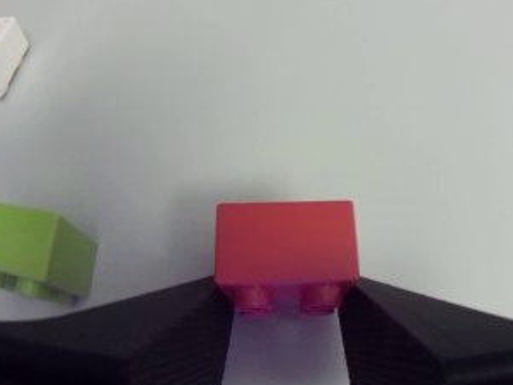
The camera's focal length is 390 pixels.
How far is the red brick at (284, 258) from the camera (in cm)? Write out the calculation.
Physical size ~ 3.4 cm
Opposite edges: (215, 260), (356, 256)
Apparent size = sqrt((356 - 215)**2 + (260 - 256)**2) = 141 px
Distance = focal length * physical size / apparent size = 390 * 3.4 / 141 = 9.4 cm
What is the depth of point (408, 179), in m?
0.141
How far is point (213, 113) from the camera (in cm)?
14.3
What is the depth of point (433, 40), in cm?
17.4
